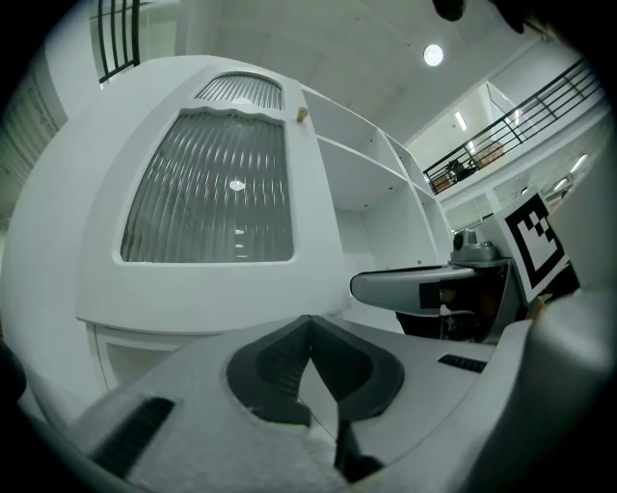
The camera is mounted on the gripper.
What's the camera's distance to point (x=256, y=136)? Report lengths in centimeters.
18.4 centimetres

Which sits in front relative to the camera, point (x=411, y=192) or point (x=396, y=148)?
point (x=411, y=192)

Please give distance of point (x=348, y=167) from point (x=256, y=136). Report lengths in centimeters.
25.4 centimetres

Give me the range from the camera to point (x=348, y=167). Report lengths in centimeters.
35.4 centimetres

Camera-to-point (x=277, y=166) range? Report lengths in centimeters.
18.0 centimetres

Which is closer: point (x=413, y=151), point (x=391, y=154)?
point (x=391, y=154)

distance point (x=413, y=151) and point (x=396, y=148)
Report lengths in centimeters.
457.1 centimetres

